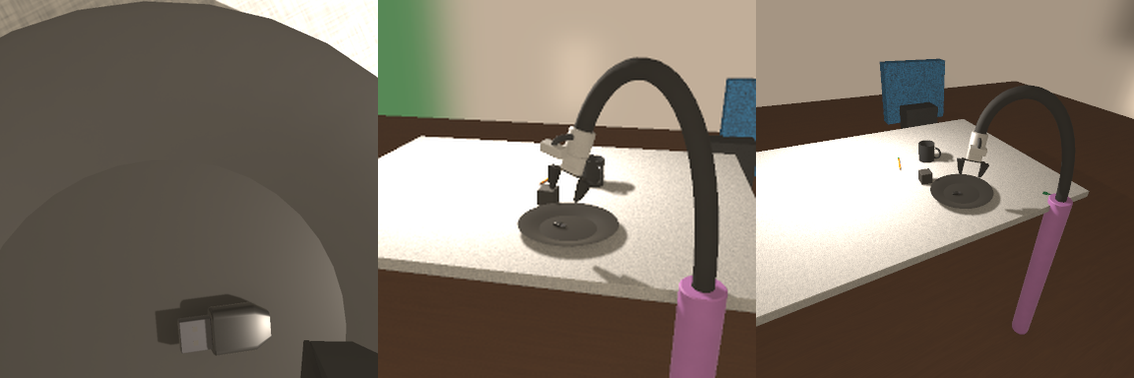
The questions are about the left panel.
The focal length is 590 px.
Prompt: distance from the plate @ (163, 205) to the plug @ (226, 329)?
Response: Roughly 5.1 cm in a straight line.

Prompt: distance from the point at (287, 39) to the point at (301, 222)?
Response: Roughly 6.9 cm in a straight line.

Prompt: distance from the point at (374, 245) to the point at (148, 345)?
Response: Roughly 9.5 cm in a straight line.

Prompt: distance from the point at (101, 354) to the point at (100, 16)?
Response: Roughly 12.1 cm in a straight line.

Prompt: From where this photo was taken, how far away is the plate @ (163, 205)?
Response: Around 21.7 cm.

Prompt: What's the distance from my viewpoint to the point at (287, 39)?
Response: Approximately 20.2 cm.

